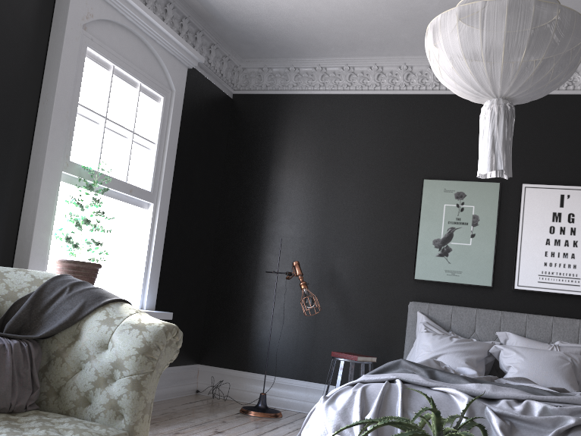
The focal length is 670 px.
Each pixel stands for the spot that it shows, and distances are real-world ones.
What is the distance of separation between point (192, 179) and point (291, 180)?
3.77 feet

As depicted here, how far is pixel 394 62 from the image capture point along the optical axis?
24.1 feet

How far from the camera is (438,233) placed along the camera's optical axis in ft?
22.9

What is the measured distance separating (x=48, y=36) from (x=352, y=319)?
409 cm

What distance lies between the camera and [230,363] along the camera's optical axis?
750 cm

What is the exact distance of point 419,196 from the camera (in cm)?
714

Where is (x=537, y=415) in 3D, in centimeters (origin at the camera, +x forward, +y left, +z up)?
(409, -149, -119)

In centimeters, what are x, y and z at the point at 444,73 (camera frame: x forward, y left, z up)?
(340, -77, 72)

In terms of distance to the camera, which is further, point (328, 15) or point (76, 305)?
point (328, 15)

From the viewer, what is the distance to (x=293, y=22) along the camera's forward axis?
6.75 meters

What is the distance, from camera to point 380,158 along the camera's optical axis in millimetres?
7337

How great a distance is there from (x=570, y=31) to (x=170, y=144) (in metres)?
4.10

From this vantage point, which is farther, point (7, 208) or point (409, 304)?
point (409, 304)

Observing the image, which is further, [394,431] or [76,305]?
[394,431]

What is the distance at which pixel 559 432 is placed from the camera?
3.90m

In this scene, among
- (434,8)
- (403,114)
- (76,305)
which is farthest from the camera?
(403,114)

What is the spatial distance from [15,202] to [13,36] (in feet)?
3.75

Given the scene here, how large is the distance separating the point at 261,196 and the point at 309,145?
80 cm

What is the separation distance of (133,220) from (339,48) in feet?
9.49

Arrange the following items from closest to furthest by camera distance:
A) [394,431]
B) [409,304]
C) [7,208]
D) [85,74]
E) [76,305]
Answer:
[76,305]
[394,431]
[7,208]
[85,74]
[409,304]

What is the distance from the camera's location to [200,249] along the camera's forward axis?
749 centimetres

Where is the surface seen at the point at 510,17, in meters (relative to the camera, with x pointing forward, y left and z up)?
(3.08, -0.99, 0.90)

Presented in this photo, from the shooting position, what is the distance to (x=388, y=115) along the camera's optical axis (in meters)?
7.38
